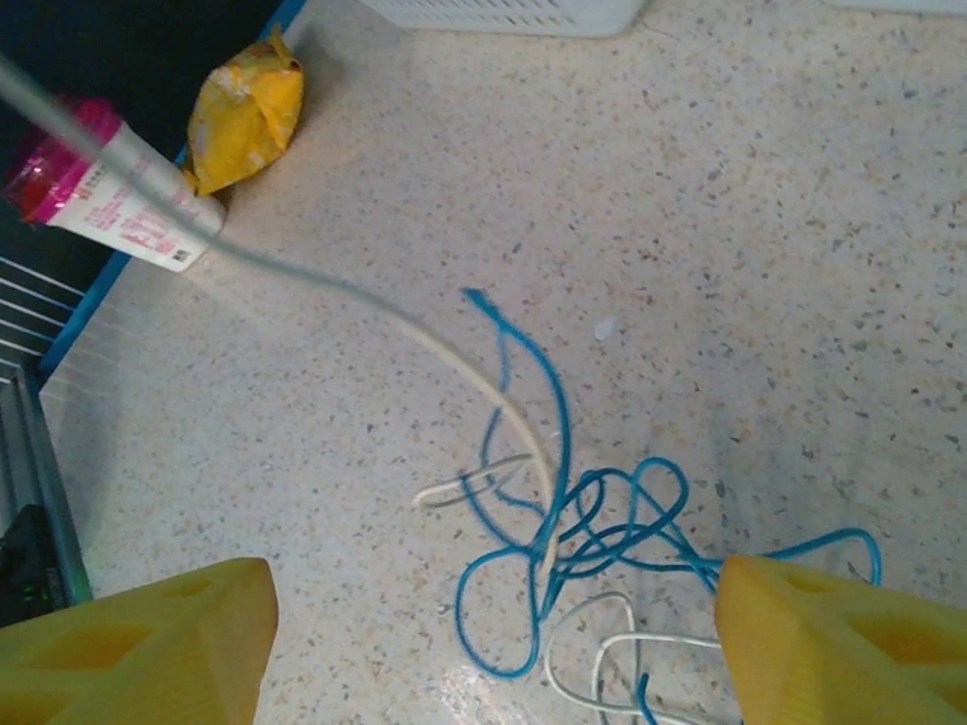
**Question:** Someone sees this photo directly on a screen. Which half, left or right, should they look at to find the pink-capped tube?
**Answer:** Left.

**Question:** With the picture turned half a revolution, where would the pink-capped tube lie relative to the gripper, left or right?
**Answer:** Right.

